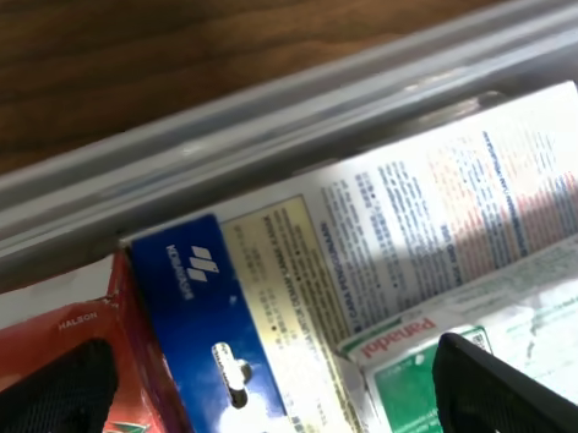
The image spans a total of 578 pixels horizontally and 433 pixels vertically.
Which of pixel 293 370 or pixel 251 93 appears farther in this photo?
pixel 251 93

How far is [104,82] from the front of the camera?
0.14m

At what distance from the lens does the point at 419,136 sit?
5.25 inches

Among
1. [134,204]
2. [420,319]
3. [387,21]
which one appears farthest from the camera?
[387,21]

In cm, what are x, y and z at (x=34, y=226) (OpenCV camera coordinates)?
(-8.8, 0.4, 13.2)

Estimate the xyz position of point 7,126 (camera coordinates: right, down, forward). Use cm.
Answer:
(-9.6, -3.1, 12.9)

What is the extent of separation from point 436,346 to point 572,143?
0.314 ft

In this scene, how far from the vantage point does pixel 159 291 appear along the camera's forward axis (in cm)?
11.1

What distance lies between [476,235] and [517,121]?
4.3 centimetres

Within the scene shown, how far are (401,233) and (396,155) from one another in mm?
25

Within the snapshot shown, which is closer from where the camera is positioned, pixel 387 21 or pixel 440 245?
pixel 440 245

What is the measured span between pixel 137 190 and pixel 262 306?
6.3 centimetres

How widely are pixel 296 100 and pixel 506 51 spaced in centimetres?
9.7

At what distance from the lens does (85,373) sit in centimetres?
7.9

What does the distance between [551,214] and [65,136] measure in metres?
0.17

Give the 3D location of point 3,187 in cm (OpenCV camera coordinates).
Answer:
(-9.8, -1.0, 12.9)

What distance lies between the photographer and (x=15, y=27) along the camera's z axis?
12.8 cm

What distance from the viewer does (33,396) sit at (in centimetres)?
6.3

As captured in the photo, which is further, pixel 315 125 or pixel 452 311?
pixel 315 125

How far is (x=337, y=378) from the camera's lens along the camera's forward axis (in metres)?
0.13

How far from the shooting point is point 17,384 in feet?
0.21

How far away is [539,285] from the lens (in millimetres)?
118

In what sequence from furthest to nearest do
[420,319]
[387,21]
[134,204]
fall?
1. [387,21]
2. [134,204]
3. [420,319]
